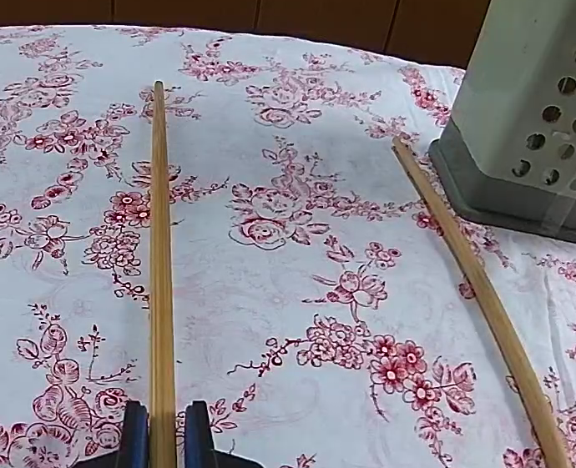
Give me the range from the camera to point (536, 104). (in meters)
approximately 0.185 m
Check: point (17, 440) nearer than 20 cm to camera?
yep
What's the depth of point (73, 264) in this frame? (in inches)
approximately 6.1 in
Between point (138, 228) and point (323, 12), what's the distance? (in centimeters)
approximately 130.8 cm
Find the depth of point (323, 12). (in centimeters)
approximately 132.2 cm
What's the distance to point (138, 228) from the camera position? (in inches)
approximately 6.8 in
